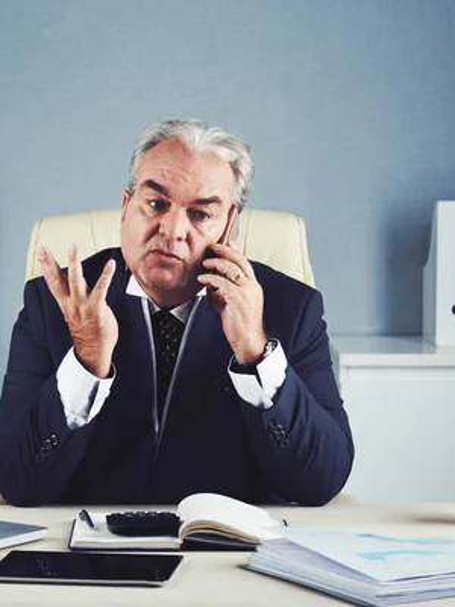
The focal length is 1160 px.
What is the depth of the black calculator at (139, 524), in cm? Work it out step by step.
Edge pixels: (106, 523), (181, 523)
True size ≈ 9.1 cm
Size in pixels = 181 - 106 = 75 px
Distance from the camera = focal length × true size / size in pixels = 1160 × 9.1 / 75 = 140.7 cm
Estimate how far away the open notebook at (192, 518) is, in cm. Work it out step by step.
Edge pixels: (70, 531), (286, 524)
True size ≈ 25.0 cm
Size in pixels = √((286 - 70)² + (531 - 524)²) = 216 px
Distance from the camera = focal length × true size / size in pixels = 1160 × 25.0 / 216 = 134.3 cm
